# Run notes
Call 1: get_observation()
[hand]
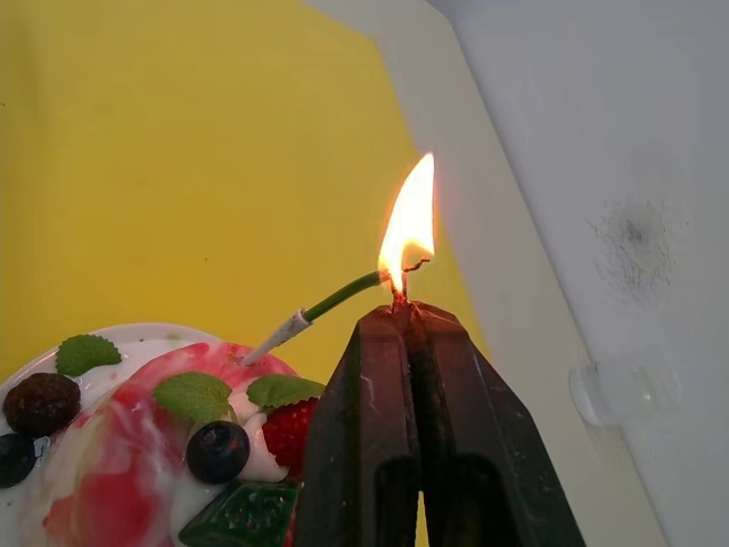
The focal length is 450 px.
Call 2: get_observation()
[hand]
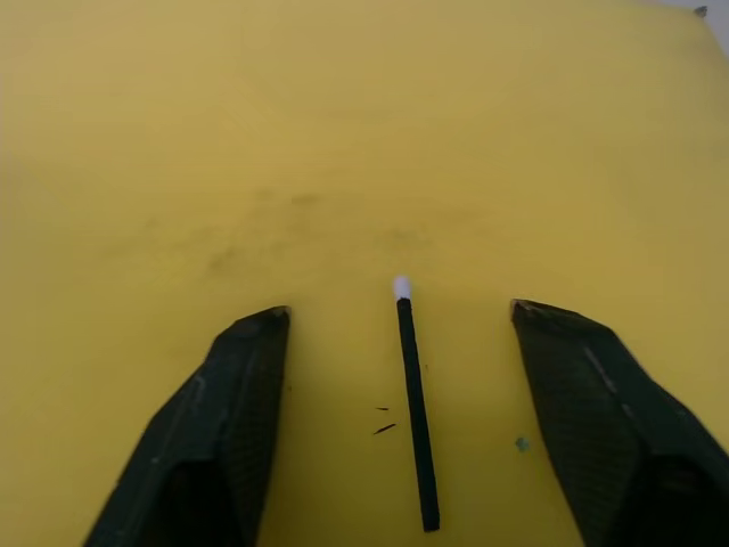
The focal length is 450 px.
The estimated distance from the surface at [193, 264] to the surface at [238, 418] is 5 cm.
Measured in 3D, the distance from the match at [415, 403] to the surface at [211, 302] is 5 cm.
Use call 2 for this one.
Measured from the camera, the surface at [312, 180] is 13 cm away.
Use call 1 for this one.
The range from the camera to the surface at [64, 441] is 12 cm.
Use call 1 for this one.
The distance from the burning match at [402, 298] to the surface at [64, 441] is 11 cm.
